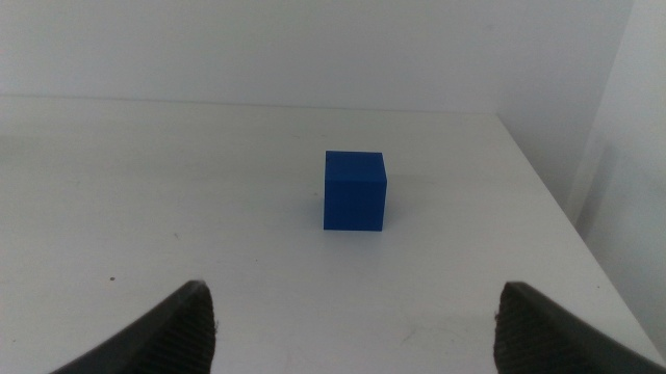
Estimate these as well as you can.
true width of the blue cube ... 5.0 centimetres.
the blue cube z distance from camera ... 38.0 centimetres.
